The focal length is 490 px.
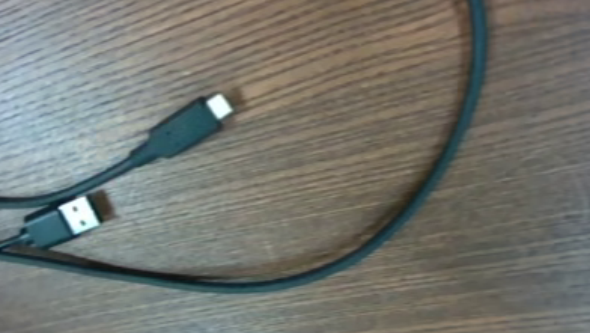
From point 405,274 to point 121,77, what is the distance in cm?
12.0

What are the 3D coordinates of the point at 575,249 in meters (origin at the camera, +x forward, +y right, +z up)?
(0.161, 0.090, -0.027)

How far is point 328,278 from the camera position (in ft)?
0.57

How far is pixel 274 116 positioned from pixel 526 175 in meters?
0.08

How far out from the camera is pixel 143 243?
0.18 m

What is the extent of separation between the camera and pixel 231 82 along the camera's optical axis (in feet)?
0.54

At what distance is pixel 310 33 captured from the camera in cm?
15.8

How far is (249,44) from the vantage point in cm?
16.1

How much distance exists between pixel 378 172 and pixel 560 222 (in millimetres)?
59

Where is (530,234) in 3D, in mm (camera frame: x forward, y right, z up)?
(162, 76, -22)

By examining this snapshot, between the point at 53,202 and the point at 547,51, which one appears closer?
the point at 547,51

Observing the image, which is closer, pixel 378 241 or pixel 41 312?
pixel 378 241

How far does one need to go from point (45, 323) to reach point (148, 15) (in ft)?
0.43

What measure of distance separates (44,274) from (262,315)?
0.09 metres

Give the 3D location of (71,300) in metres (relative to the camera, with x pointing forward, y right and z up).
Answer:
(0.189, -0.091, -0.054)

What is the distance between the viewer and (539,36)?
0.15 m

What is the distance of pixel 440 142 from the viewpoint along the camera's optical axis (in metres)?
0.16

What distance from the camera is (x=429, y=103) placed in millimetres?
158

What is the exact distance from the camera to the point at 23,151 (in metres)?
0.18

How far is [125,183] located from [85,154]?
18 mm

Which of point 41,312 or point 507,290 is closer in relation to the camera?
point 507,290
